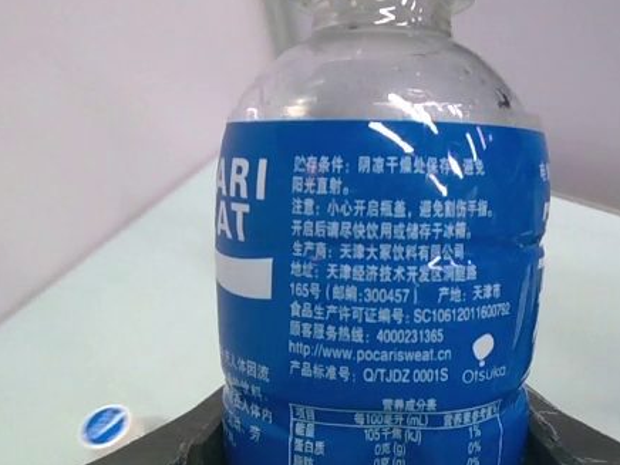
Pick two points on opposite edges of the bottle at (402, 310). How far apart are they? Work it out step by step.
Physical span ≈ 5.6 cm
Edges: (219, 310), (536, 310)
Span in the image = 536 − 219 = 317 px
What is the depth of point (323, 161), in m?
0.081
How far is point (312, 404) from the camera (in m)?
0.089
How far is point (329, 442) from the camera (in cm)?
9.0
